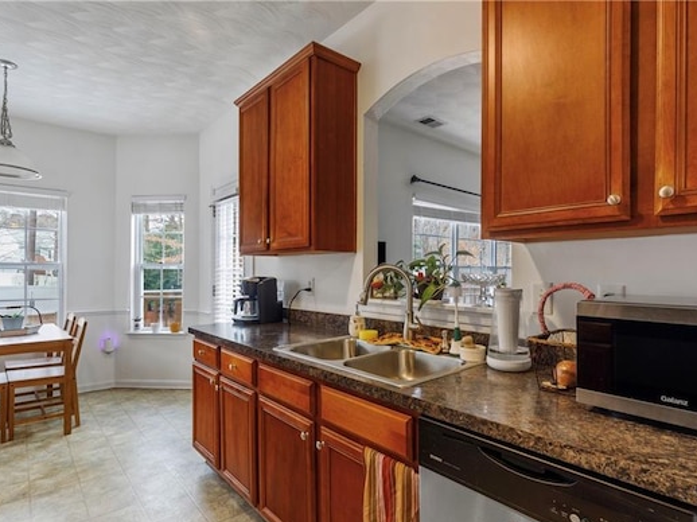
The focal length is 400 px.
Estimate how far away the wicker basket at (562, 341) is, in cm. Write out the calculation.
Edges: (569, 282), (545, 390)
True size ≈ 40.1 cm
Size in pixels = √((569 − 545)² + (390 − 282)²) = 111 px
Distance = focal length × true size ÷ size in pixels = 400 × 40.1 ÷ 111 = 144.5 cm
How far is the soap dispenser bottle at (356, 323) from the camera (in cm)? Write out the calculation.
Edges: (356, 304), (356, 338)
True size ≈ 18.7 cm
Size in pixels = 338 − 304 = 34 px
Distance = focal length × true size ÷ size in pixels = 400 × 18.7 ÷ 34 = 220.0 cm
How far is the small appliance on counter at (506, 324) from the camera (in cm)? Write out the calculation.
Edges: (508, 287), (508, 372)
True size ≈ 31.5 cm
Size in pixels = 372 − 287 = 85 px
Distance = focal length × true size ÷ size in pixels = 400 × 31.5 ÷ 85 = 148.2 cm
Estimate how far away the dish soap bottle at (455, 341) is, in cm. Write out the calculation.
Edges: (457, 324), (453, 355)
True size ≈ 13.6 cm
Size in pixels = √((457 − 453)² + (355 − 324)²) = 31 px
Distance = focal length × true size ÷ size in pixels = 400 × 13.6 ÷ 31 = 175.5 cm
